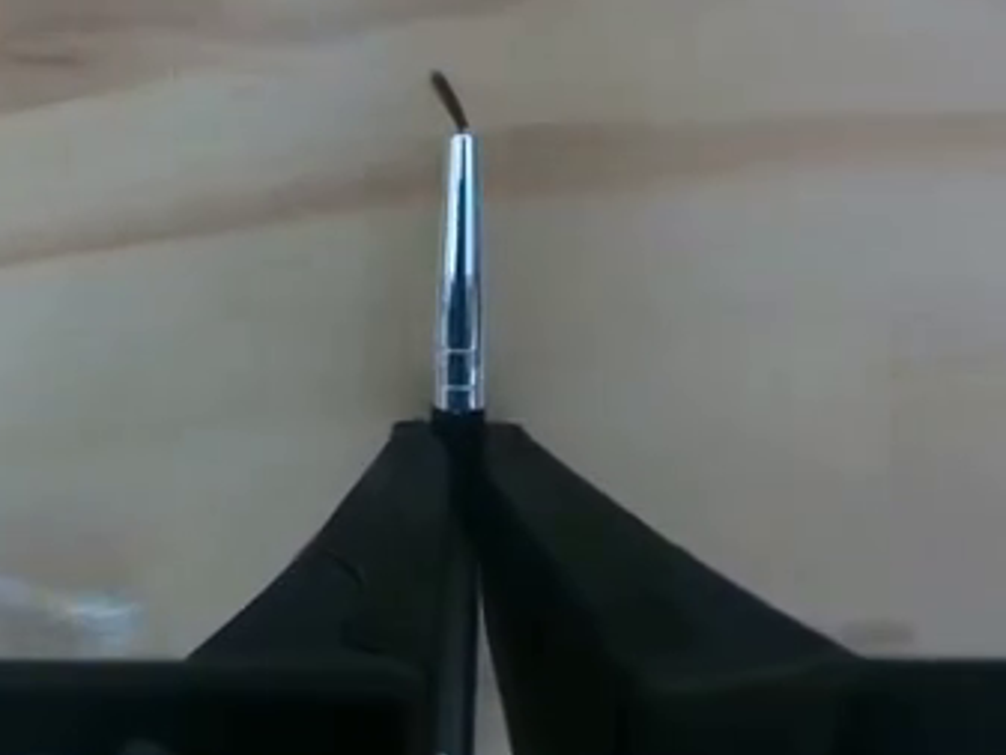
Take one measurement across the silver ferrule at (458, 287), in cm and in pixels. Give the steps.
Actual span ≈ 3.1 cm
Opposite edges: (458, 135), (458, 413)
Span in the image = 413 − 135 = 278 px
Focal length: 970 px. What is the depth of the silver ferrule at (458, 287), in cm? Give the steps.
Depth = focal length × actual span / span in the image = 970 × 3.1 / 278 = 10.8 cm
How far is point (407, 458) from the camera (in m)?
0.095
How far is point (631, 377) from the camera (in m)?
0.110
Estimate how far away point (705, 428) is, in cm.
11.1
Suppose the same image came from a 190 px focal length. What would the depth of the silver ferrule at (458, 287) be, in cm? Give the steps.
Depth = focal length × actual span / span in the image = 190 × 3.1 / 278 = 2.1 cm
